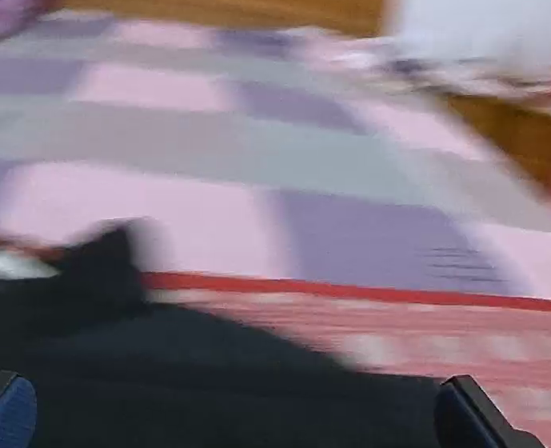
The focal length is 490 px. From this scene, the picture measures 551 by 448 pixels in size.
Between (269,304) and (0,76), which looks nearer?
(269,304)

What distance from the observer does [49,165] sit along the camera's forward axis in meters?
0.58

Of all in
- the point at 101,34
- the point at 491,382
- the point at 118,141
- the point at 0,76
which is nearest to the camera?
the point at 491,382

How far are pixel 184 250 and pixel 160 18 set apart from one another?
4.572ft

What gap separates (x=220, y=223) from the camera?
1.773 feet

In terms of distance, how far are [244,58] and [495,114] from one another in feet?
3.35

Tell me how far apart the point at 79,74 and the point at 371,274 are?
2.542 ft

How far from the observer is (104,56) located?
1.12 m

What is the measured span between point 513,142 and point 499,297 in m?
1.56

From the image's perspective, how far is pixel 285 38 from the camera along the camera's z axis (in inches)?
64.39

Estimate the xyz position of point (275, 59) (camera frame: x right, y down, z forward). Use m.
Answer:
(0.004, -0.489, 1.416)

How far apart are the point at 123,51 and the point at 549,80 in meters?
1.90

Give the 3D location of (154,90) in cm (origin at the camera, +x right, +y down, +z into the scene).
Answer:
(-23.8, -26.8, 93.8)

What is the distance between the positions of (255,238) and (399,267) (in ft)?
0.54

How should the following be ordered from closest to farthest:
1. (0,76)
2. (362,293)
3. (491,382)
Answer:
(491,382)
(362,293)
(0,76)

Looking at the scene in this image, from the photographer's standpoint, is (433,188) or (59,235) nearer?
(59,235)

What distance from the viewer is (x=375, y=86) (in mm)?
1413

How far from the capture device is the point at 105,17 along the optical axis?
1.55m

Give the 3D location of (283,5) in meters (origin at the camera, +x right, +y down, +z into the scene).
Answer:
(0.038, -0.801, 1.687)

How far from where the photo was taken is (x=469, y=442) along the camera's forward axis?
0.09 meters

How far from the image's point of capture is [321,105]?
42.48 inches

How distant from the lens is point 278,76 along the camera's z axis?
4.050 feet

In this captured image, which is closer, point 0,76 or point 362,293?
point 362,293
